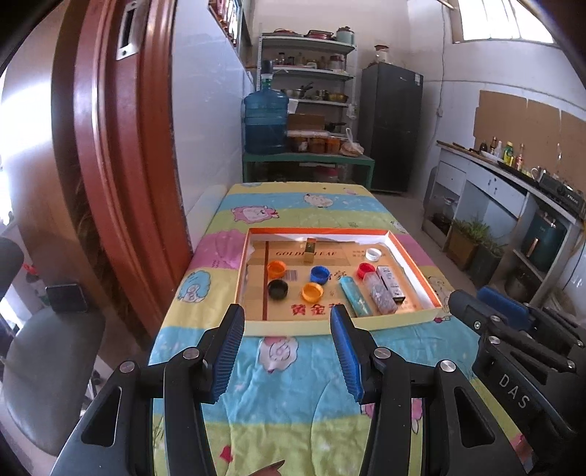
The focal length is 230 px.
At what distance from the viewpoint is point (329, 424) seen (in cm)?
18.2

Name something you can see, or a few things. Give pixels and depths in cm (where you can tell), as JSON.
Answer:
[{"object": "shallow cardboard tray", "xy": [401, 264], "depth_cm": 40.3}, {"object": "fridge", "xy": [390, 128], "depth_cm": 191.6}, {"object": "water jug", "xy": [265, 122]}, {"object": "grey chair", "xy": [47, 362]}, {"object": "small gold box", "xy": [309, 250], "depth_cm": 40.5}]

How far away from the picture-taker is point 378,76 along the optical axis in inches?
62.47

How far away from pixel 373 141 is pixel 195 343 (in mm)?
2354

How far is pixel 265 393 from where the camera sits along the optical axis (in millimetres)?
211

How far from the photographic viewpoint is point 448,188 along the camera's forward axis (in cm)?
131.7

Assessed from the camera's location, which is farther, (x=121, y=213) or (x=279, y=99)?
(x=279, y=99)

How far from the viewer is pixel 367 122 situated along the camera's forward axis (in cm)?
198.7

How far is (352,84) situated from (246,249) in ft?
7.96

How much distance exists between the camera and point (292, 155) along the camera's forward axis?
1242 mm

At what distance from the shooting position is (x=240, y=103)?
1.00 metres

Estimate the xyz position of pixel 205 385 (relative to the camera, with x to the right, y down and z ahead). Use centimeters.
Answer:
(-2.8, 4.4, 6.2)

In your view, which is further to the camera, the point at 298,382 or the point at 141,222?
the point at 141,222

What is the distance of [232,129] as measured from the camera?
2.705 ft

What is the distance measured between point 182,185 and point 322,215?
1.144 feet

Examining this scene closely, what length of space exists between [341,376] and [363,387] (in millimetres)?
201

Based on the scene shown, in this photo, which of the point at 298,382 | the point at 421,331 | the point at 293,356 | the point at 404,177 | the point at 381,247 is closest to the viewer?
the point at 298,382

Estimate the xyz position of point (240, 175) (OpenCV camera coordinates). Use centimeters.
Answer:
(-25.6, -39.9, 112.3)
